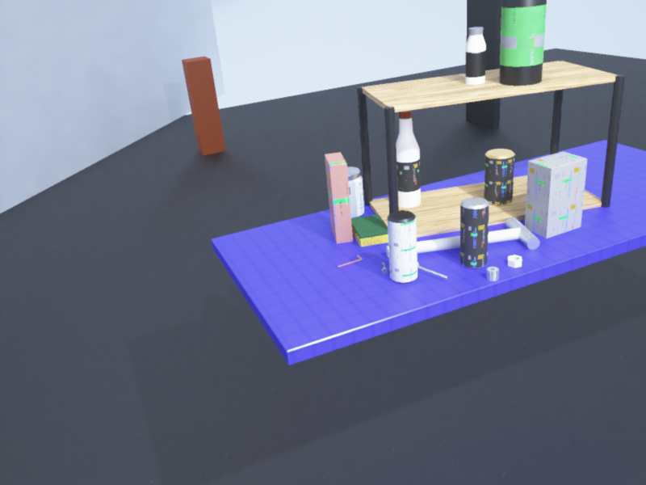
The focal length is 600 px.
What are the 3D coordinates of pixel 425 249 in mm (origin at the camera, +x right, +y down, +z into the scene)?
(214, 14, 1257)

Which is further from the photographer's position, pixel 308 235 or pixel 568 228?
pixel 308 235

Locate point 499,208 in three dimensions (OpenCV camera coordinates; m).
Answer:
(0.413, -0.078, 1.413)

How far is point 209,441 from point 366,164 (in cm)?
87.7

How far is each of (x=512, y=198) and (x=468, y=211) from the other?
34.6 centimetres

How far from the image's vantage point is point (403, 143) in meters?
1.41

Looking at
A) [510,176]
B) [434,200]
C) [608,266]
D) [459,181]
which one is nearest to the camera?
[510,176]

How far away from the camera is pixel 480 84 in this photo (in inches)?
52.06

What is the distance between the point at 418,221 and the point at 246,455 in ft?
2.57

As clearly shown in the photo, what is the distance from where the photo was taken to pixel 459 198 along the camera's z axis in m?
1.49

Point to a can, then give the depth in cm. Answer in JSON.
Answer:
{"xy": [474, 232], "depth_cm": 115.1}

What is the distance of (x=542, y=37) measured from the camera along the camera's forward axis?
1242mm

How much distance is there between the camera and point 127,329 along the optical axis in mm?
2252

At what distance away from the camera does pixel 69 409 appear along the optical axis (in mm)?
1862

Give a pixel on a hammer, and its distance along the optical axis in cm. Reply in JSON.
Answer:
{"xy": [494, 237], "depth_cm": 126.7}

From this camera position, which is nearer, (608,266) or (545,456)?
(545,456)

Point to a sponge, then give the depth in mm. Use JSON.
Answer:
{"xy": [369, 230], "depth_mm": 1334}

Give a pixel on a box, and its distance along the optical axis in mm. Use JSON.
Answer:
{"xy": [555, 194], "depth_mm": 1243}

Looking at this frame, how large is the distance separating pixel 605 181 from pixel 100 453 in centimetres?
148.2

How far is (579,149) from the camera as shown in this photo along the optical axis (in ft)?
5.85

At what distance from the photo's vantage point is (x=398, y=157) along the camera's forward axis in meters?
1.43
